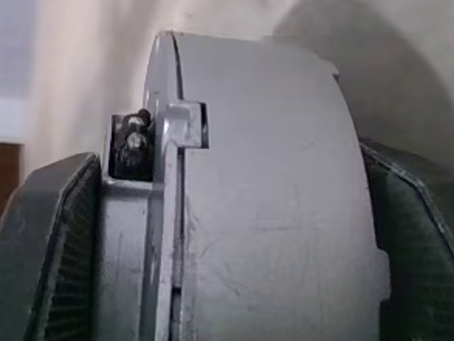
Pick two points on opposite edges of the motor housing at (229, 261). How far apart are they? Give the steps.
Physical size ~ 3.8 cm
Edges: (101, 250), (388, 276)
Size in pixels = sqrt((388 - 101)**2 + (276 - 250)**2) = 288 px
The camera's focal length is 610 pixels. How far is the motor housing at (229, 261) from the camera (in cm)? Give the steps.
Distance from the camera = focal length * physical size / size in pixels = 610 * 3.8 / 288 = 8.0 cm
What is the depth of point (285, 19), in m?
0.145
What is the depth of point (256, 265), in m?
0.074
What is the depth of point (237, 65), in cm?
9.6
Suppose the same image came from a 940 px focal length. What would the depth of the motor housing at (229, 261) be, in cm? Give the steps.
Distance from the camera = focal length * physical size / size in pixels = 940 * 3.8 / 288 = 12.4 cm
